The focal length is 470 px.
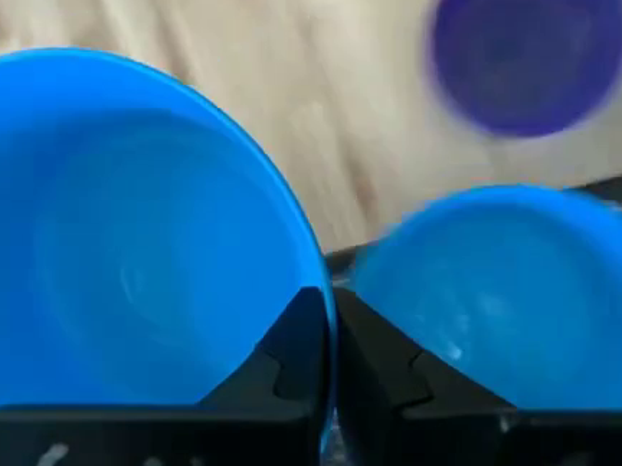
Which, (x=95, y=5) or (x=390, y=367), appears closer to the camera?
(x=390, y=367)

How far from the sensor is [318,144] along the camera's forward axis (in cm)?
35.4

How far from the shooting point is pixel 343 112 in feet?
1.145

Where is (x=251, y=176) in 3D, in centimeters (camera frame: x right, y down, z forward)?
(-1.7, -1.6, 12.9)

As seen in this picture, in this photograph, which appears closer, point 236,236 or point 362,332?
point 362,332

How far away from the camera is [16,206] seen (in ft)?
0.423

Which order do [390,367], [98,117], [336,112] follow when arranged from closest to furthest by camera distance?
[390,367]
[98,117]
[336,112]

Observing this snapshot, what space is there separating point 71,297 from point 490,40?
1.027 ft

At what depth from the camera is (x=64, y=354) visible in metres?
0.138

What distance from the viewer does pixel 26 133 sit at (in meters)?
0.116

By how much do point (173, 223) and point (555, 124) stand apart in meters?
0.280

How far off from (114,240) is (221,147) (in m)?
0.046

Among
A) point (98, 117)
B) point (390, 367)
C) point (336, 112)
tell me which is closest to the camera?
point (390, 367)

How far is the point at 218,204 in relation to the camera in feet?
0.442

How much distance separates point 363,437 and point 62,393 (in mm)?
101

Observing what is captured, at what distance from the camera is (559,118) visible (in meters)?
0.318

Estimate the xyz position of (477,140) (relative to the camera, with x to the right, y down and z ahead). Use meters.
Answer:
(0.119, -0.067, 0.340)

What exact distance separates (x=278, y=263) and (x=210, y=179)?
3.1cm

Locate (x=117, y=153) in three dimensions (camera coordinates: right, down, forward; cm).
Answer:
(-5.6, -2.3, 13.2)

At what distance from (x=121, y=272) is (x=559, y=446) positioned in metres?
0.133

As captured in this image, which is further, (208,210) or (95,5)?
(95,5)

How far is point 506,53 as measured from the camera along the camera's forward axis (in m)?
0.328

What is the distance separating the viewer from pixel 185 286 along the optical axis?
0.142 metres
